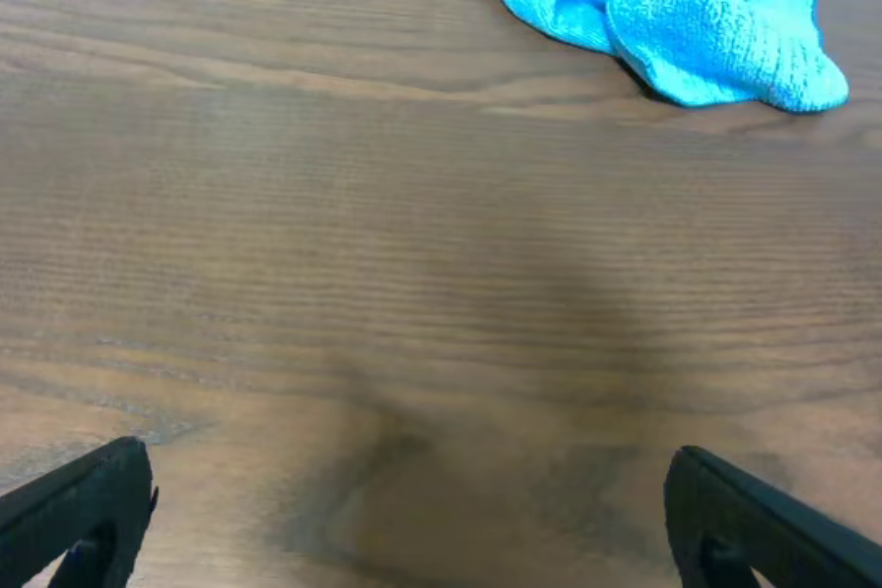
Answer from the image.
(1) In the camera's picture, would you move the gripper up or down to point at the cloth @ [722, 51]?
Solution: Up.
(2) How far ahead, along the approach direction, is the cloth from the gripper fingers? No need to be exact. Don't use digits.
Solution: Nine inches.
(3) How far do the fingertips need to slide left or right to match up with the cloth? No need to be exact. Don't use digits.
Solution: Seven inches right.
